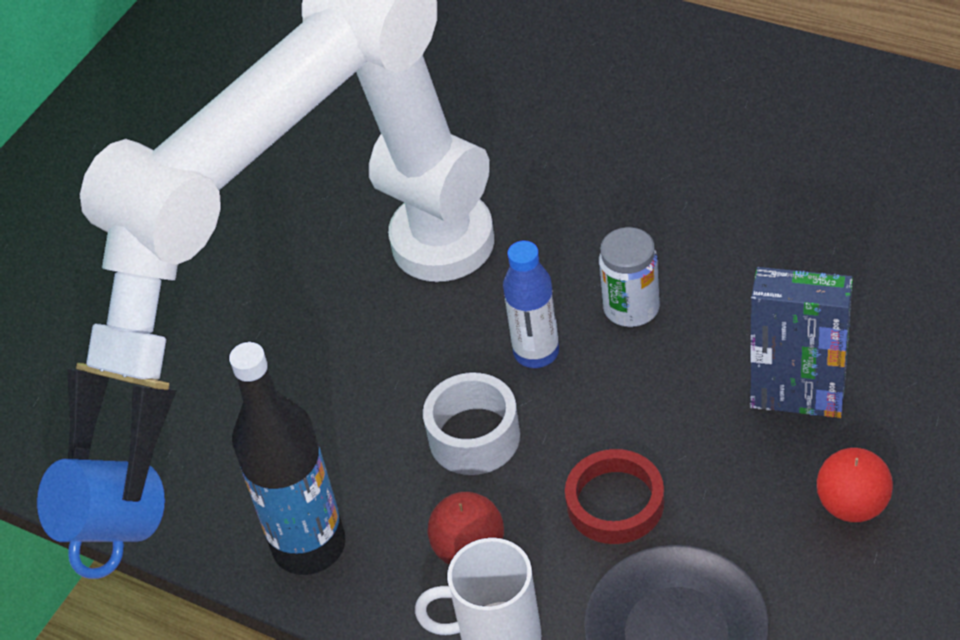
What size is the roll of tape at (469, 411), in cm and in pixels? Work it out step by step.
Real size ≈ 10.6 cm
Edge pixels: (463, 374), (480, 473)
Size in the image = √((480 - 463)² + (473 - 374)²) = 100 px
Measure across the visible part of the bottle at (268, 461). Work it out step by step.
Real size ≈ 7.5 cm
Edge pixels: (242, 471), (318, 444)
Size in the image = √((318 - 242)² + (471 - 444)²) = 81 px
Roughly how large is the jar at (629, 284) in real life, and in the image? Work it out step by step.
Real size ≈ 10.9 cm
Edge pixels: (625, 228), (633, 325)
Size in the image = √((633 - 625)² + (325 - 228)²) = 97 px
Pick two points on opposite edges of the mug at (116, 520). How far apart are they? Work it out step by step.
Real size ≈ 11.2 cm
Edge pixels: (39, 517), (159, 522)
Size in the image = √((159 - 39)² + (522 - 517)²) = 120 px
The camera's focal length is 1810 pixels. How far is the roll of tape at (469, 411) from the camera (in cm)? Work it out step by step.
Distance = focal length · real size / size in the image = 1810 · 10.6 / 100 = 191.9 cm
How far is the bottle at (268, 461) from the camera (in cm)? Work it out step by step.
Distance = focal length · real size / size in the image = 1810 · 7.5 / 81 = 167.6 cm
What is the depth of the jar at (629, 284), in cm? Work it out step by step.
Distance = focal length · real size / size in the image = 1810 · 10.9 / 97 = 203.4 cm
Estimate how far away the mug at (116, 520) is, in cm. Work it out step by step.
Distance = focal length · real size / size in the image = 1810 · 11.2 / 120 = 168.9 cm
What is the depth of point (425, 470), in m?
1.87
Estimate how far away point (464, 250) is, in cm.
201.6
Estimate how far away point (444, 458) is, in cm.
185.6
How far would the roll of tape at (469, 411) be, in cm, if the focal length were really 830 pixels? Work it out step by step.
Distance = focal length · real size / size in the image = 830 · 10.6 / 100 = 88.0 cm
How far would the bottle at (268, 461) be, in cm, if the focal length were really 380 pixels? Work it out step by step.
Distance = focal length · real size / size in the image = 380 · 7.5 / 81 = 35.2 cm
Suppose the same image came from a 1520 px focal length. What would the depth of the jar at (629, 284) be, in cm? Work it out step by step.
Distance = focal length · real size / size in the image = 1520 · 10.9 / 97 = 170.8 cm
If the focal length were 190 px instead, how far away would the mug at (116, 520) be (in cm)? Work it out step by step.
Distance = focal length · real size / size in the image = 190 · 11.2 / 120 = 17.7 cm
